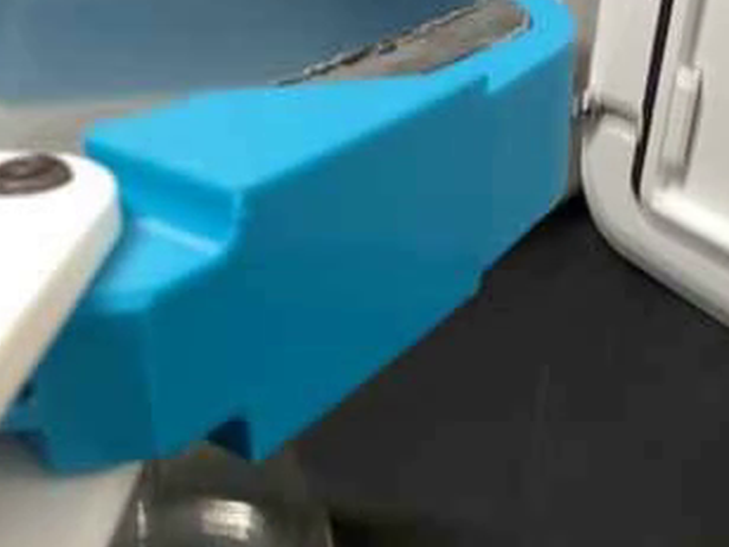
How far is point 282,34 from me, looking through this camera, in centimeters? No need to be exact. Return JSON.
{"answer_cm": 50}

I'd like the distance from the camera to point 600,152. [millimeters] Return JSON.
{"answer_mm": 387}

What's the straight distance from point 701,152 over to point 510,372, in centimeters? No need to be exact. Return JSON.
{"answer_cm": 10}

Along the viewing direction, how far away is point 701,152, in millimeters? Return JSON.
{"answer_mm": 354}

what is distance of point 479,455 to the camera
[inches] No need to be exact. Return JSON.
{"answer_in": 13}

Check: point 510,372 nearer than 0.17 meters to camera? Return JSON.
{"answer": false}

